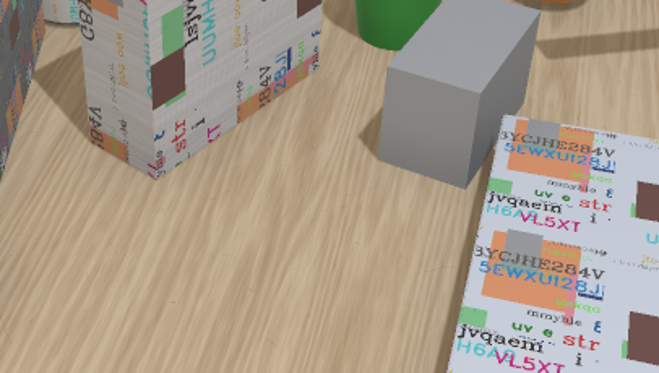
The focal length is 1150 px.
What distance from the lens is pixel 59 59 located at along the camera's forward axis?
79.6 centimetres

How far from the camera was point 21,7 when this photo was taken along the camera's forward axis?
0.738 m

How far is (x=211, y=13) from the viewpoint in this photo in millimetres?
671

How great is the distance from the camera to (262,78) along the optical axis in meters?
0.746

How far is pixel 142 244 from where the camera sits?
0.652 meters

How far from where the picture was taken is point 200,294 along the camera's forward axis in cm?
62.3
